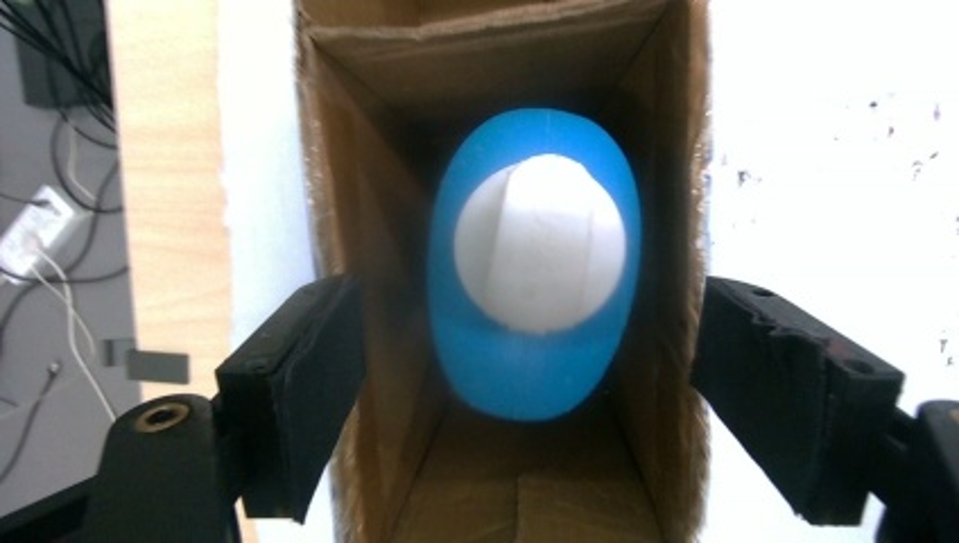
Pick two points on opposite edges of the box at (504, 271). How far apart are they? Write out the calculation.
Actual size ≈ 9.5 cm
Edge pixels: (329, 271), (702, 271)
Apparent size = 702 - 329 = 373 px
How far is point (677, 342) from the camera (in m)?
0.127
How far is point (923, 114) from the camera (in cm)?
26.0
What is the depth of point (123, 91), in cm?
32.1
